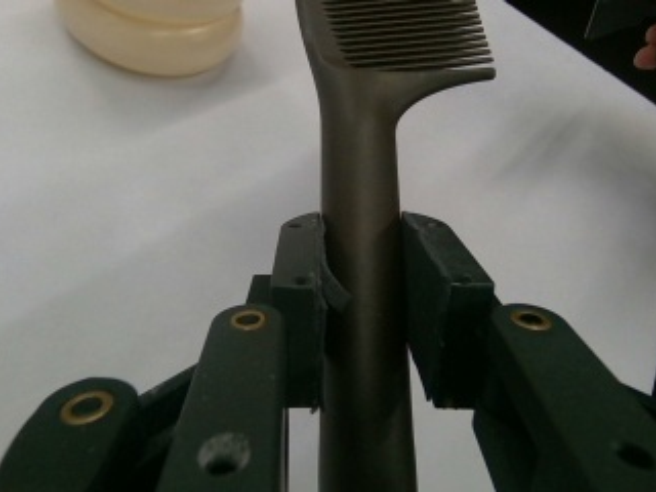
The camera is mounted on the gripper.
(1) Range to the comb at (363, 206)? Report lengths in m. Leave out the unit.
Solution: 0.091
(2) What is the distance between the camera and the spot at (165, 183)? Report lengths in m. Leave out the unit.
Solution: 0.213
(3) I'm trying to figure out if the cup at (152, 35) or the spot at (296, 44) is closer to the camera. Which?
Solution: cup at (152, 35)
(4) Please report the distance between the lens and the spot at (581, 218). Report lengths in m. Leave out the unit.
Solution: 0.314
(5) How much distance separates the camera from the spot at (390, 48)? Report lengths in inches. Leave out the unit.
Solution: 4.2
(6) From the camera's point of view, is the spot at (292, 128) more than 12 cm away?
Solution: Yes
